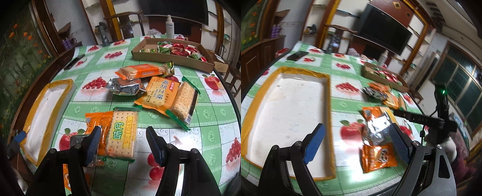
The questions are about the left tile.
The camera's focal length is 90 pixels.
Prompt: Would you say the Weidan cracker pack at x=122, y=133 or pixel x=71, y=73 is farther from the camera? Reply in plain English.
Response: My answer is pixel x=71, y=73.

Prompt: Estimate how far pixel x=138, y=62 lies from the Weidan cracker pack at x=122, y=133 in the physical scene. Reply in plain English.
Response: The distance is about 25.3 cm.

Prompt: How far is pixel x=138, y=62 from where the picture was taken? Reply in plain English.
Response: Pixel x=138, y=62 sits about 29.9 cm away.

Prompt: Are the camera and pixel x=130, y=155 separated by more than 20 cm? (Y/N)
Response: N

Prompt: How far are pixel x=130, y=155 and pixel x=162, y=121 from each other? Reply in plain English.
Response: About 8.6 cm, straight-line.

